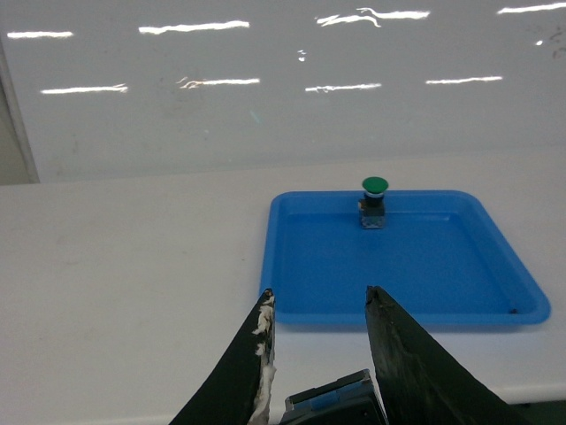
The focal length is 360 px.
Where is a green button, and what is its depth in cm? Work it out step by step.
Location: (376, 185)
Endpoints: (362, 185), (387, 185)
Span in pixels = 387 − 362 = 25 px
Physical span ≈ 3.6 cm
Distance from the camera = focal length × physical span / span in pixels = 360 × 3.6 / 25 = 51.8 cm
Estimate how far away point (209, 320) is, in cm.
43.5
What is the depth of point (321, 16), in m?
0.65
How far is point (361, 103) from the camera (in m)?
0.71
